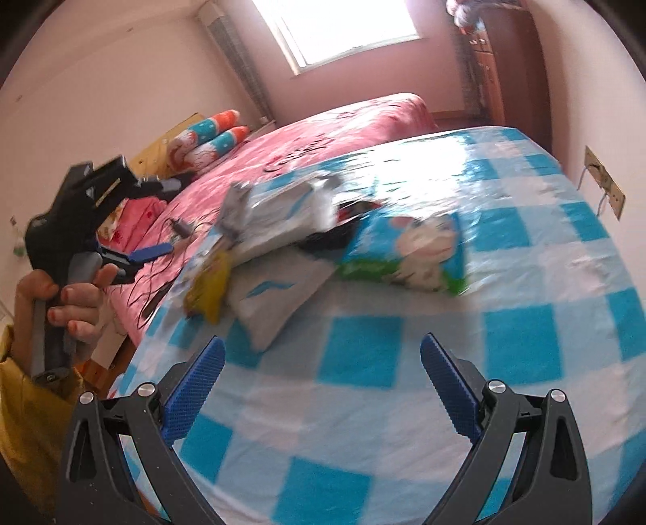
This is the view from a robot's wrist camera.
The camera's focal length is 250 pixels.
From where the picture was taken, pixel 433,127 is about 1.25 metres away.
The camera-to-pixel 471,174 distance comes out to 0.25 metres.
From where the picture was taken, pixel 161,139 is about 1.80 metres away.
